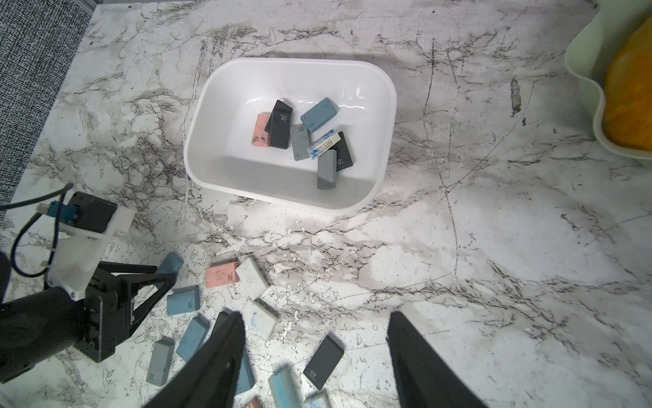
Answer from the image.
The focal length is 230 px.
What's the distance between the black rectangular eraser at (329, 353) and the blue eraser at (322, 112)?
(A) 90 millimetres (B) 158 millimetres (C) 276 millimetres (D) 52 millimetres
C
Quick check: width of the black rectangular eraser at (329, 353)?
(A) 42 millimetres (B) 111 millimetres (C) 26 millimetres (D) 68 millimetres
C
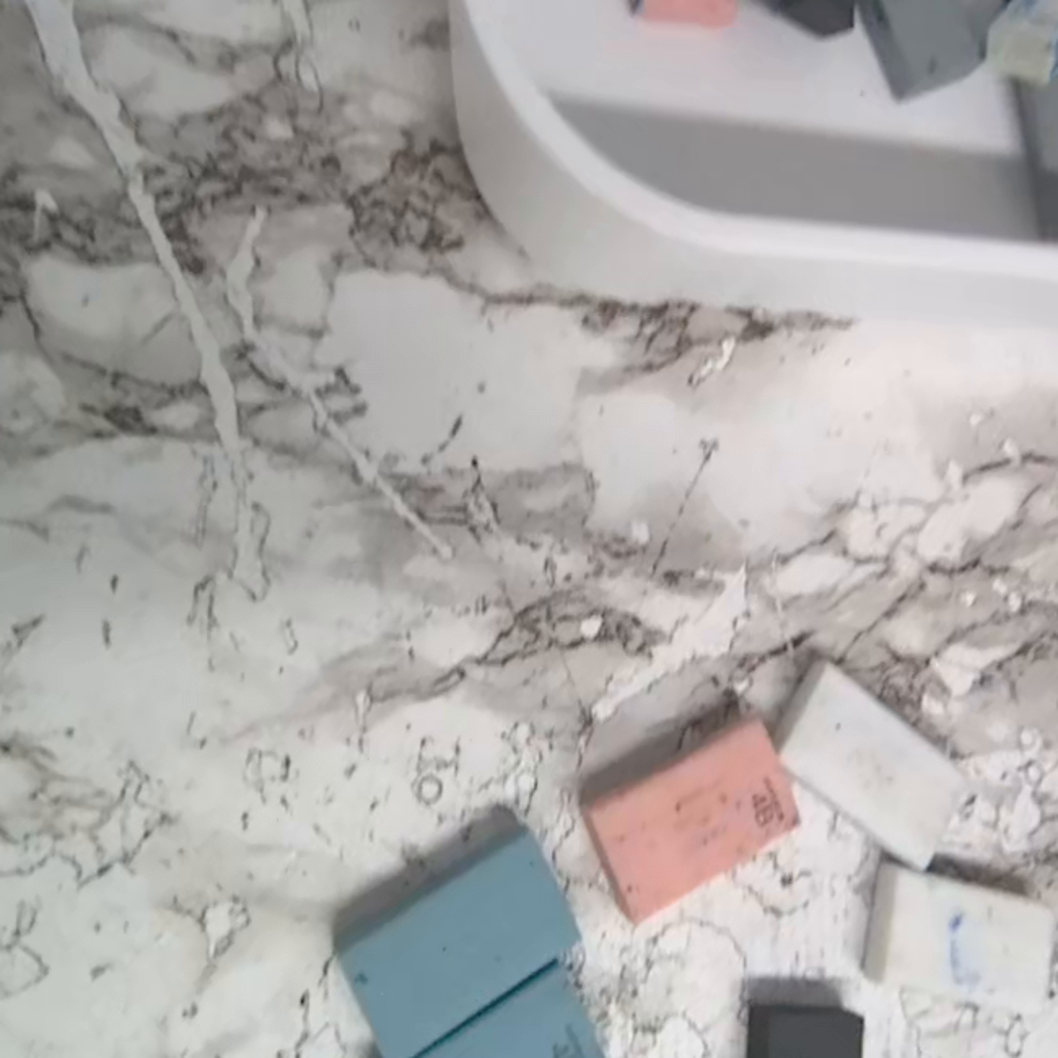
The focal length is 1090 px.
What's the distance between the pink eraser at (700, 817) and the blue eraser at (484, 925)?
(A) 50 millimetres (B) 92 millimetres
A
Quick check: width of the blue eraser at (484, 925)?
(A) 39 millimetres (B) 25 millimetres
B
